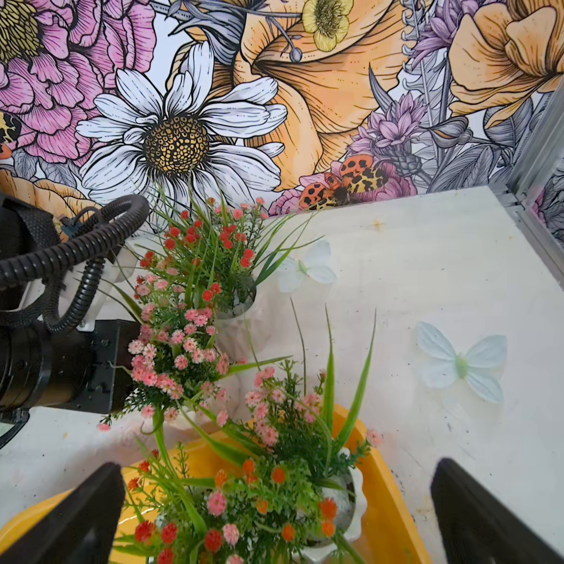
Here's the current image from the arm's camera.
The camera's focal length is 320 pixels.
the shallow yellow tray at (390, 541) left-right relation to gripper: right
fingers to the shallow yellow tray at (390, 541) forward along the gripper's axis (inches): 3.4
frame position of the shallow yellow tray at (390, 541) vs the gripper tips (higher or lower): lower
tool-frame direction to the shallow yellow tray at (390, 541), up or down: down
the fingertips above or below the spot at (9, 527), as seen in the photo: above
